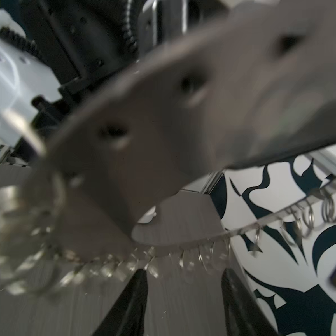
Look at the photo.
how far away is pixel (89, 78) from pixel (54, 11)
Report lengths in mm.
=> ~40 mm
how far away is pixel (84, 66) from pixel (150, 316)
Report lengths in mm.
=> ~460 mm
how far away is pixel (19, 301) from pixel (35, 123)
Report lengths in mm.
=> ~362 mm
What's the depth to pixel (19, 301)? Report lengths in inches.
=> ~14.2 in
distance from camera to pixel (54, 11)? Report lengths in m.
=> ~0.131 m
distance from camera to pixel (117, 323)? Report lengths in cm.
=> ~6.3 cm
